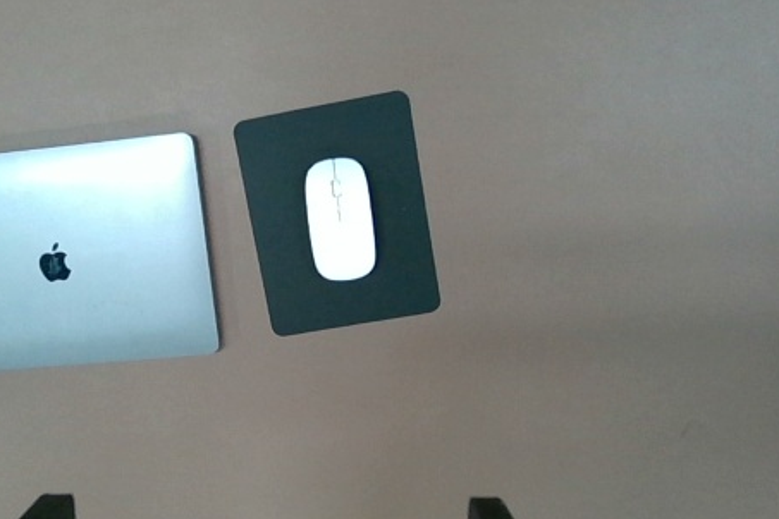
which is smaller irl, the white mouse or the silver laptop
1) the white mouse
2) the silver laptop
1
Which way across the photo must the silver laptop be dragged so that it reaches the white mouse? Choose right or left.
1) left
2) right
2
